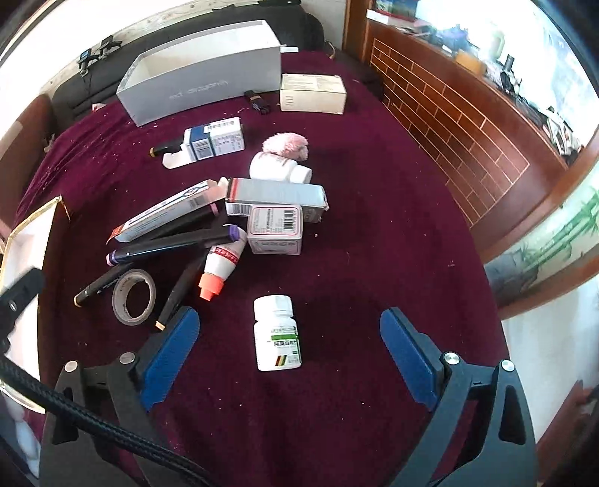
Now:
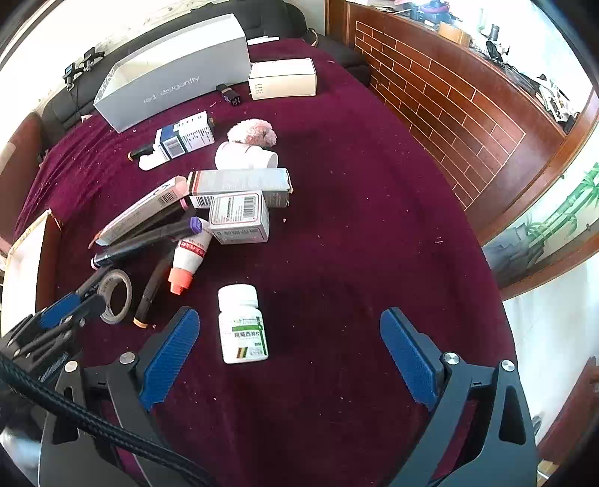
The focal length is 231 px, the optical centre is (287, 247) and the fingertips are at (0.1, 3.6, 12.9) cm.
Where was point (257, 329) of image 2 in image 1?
[294, 338]
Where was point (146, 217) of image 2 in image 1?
[173, 218]
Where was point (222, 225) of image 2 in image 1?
[262, 235]
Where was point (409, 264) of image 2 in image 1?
[424, 282]
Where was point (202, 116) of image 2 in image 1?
[235, 122]
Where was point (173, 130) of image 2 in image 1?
[203, 131]
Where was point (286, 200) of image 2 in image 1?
[319, 216]
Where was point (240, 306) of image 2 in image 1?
[277, 316]
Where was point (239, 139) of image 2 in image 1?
[275, 150]
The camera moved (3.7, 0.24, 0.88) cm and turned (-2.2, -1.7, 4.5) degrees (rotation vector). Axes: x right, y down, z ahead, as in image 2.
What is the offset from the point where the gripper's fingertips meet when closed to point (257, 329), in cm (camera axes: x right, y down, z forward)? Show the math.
Same point in image 1: (294, 338)
Lens distortion: small
Without the rotation = (294, 338) rotated by (2.2, 1.7, -4.5) degrees = (307, 327)
Shift in x = 307 - 257 = 50 px
Pixels from centre = 307 - 287 = 20 px
Depth = (focal length * move right - pixels from centre * move ahead) / shift = (231 * 3.7 - 20 * 0.88) / 50 = (854.7 - 17.6) / 50 = 837.1 / 50 = 16.7 cm
Right of the camera ~ -2.3 cm
Down from the camera ~ 6.2 cm
From the fingertips = (right, down, depth) - fingertips = (-2.3, 6.2, 16.7) - (0.1, 3.6, 12.9) = (-2.4, 2.6, 3.8) cm
Between the fingers? no
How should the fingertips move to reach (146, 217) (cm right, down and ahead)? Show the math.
Same point in image 1: (173, 218)
Lens distortion: too large to triangulate
Depth ~ 21.3 cm
Right of the camera ~ -15.2 cm
Down from the camera ~ -3.2 cm
From the fingertips = (right, down, depth) - fingertips = (-15.2, -3.2, 21.3) - (0.1, 3.6, 12.9) = (-15.3, -6.8, 8.4) cm
Between the fingers? no
